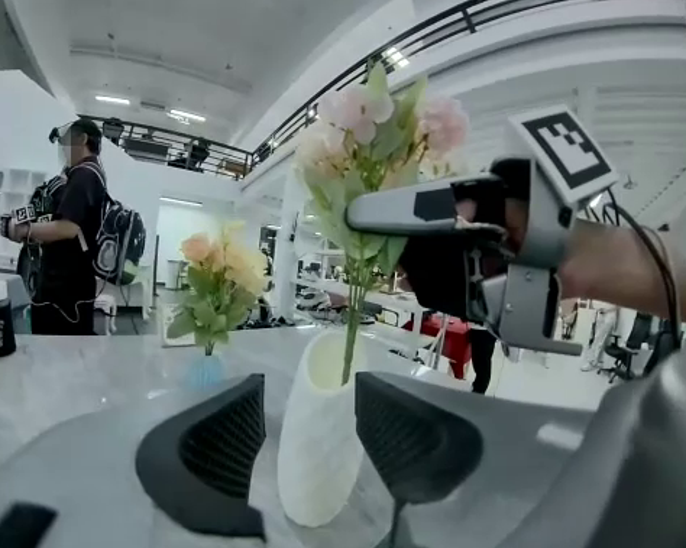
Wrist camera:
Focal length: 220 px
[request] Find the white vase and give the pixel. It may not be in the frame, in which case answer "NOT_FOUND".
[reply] <322, 454>
